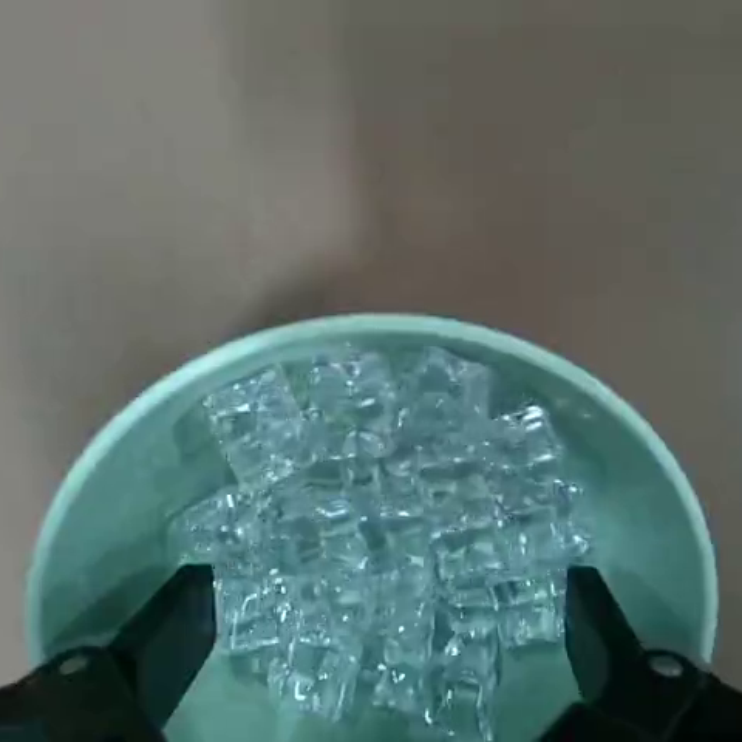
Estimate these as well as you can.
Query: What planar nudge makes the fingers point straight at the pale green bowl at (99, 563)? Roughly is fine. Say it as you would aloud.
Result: Left six centimetres, up two centimetres.
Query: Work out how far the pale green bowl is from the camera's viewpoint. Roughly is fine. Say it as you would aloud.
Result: Thirteen centimetres.
